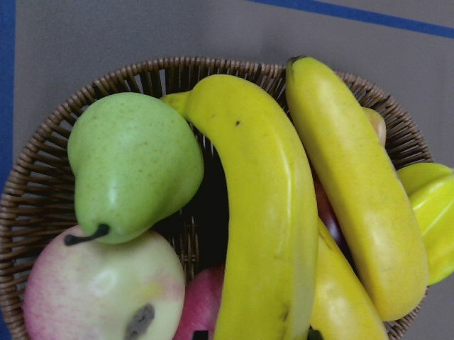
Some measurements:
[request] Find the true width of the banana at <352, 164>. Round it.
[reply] About 4 cm
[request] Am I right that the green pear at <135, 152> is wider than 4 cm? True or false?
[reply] True
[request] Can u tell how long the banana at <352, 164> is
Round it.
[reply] About 15 cm
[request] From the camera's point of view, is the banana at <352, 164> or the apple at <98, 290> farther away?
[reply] The banana
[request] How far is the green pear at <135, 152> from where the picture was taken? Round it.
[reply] About 15 cm
